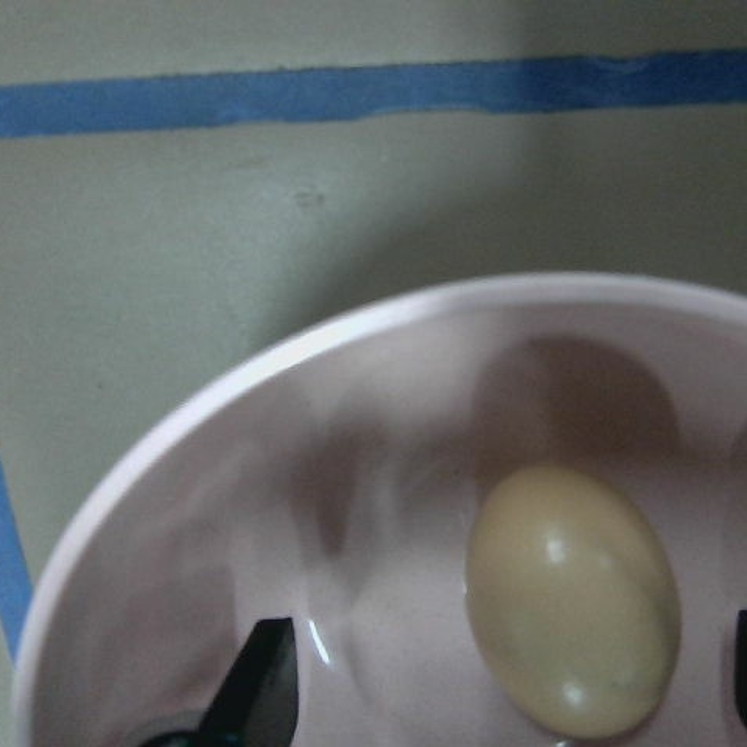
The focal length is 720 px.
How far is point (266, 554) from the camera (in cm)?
15.9
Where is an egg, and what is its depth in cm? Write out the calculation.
Location: (571, 595)
Opposite edges: (466, 601), (677, 601)
Span in pixels = 677 - 466 = 211 px
True span ~ 4.3 cm
Depth = focal length * true span / span in pixels = 720 * 4.3 / 211 = 14.7 cm
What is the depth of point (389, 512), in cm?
16.2
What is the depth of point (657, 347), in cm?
15.1
